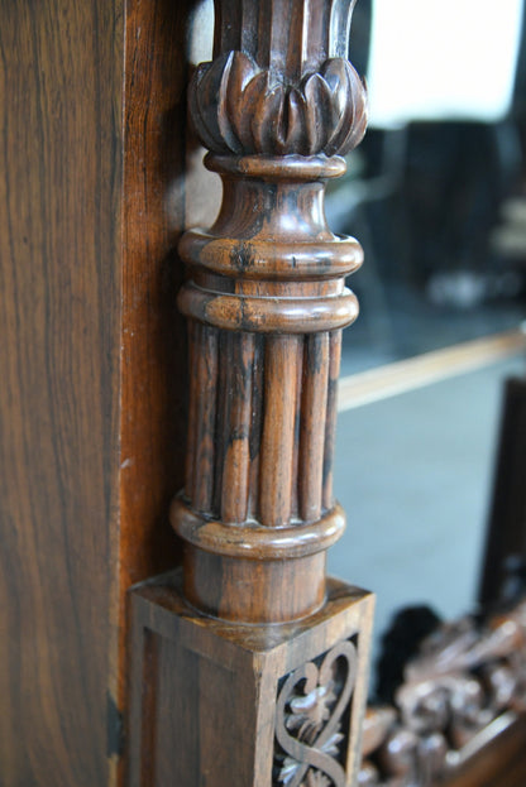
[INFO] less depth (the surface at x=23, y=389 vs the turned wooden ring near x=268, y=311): the turned wooden ring near x=268, y=311
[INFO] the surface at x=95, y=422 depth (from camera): 20 in
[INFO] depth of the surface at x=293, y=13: 18 in
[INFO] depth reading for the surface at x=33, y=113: 20 in
